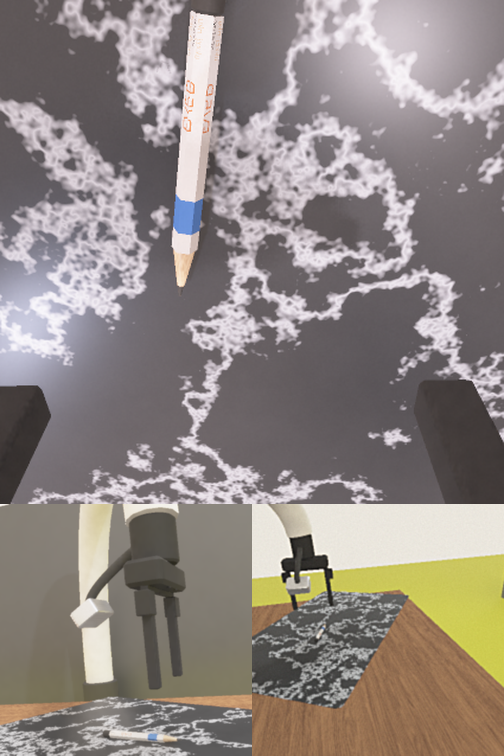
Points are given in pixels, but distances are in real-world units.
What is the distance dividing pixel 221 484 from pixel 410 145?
8.07 inches

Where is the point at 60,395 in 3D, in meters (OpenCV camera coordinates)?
(-0.092, 0.068, 0.229)

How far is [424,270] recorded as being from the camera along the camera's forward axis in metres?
0.186

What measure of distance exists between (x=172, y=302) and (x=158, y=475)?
120mm

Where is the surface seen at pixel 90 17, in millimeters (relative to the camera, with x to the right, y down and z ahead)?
(-48, -70, 143)

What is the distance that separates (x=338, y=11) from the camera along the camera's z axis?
14.0 centimetres

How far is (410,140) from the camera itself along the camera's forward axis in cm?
16.0

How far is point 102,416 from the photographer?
236 mm

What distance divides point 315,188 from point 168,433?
15.0cm

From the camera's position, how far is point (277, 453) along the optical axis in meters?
0.247

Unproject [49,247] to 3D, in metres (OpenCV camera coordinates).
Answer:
(-0.079, -0.002, 0.186)

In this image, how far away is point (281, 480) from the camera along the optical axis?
25.9 cm

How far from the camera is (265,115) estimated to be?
0.514 feet

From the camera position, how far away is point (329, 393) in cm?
22.3

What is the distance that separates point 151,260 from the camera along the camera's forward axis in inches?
7.39
